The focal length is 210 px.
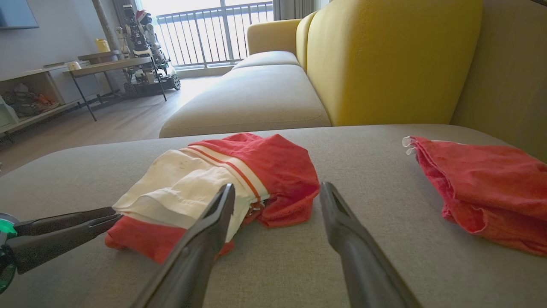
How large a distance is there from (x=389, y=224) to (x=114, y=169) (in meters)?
0.423

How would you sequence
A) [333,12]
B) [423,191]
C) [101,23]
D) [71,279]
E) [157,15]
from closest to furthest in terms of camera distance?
[71,279]
[423,191]
[333,12]
[101,23]
[157,15]

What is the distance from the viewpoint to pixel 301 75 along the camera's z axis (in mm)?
1122

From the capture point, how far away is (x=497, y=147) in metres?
0.261

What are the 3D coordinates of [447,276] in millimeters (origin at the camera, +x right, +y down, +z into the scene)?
(146, 89, 173)

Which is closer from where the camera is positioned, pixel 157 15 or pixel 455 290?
pixel 455 290

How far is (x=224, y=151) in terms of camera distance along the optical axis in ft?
0.827

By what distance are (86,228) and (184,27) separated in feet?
13.938

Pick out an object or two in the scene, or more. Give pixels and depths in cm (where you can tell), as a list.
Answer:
- pale wall [56, 34]: 219.3 cm
- window [214, 26]
- yellow backrest [392, 60]: 50.3 cm
- low open shelf [25, 102]
- table [116, 64]: 190.2 cm

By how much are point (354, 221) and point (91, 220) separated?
0.230 m

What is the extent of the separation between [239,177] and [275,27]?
279.8 cm

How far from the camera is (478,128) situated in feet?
1.605

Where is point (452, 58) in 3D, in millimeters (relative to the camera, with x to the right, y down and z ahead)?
(418, -264, 477)

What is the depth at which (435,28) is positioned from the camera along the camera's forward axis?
0.453m

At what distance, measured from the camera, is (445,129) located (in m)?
0.438

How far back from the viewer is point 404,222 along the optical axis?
0.218m

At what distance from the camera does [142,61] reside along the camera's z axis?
6.691 feet
